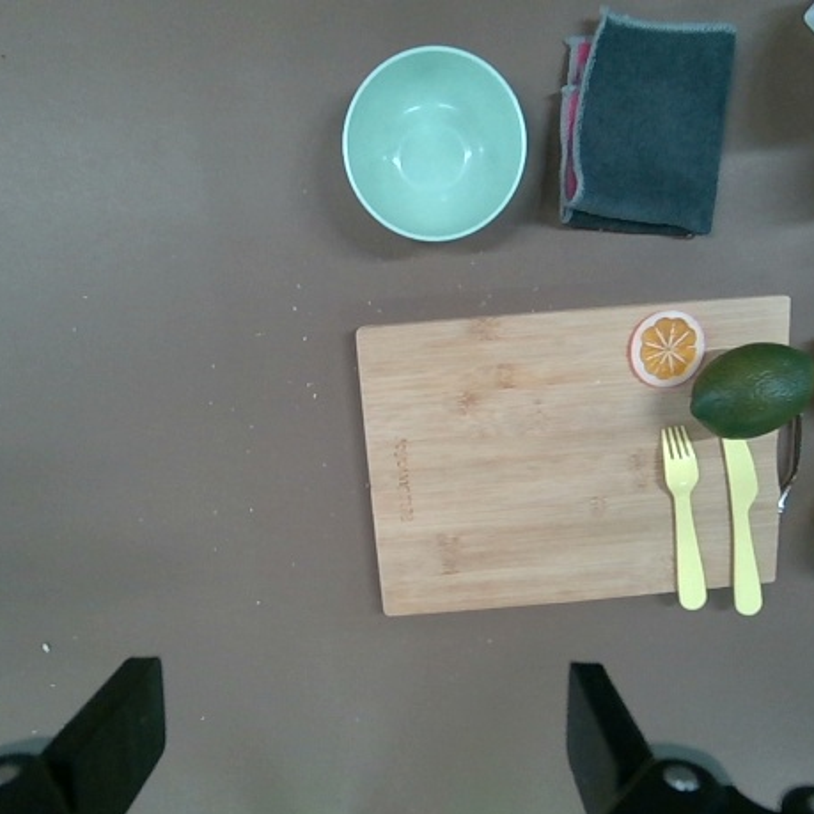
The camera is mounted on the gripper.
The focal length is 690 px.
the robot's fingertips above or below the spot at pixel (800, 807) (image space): Above.
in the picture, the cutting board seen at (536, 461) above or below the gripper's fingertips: Above.
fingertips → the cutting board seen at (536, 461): 39 cm.
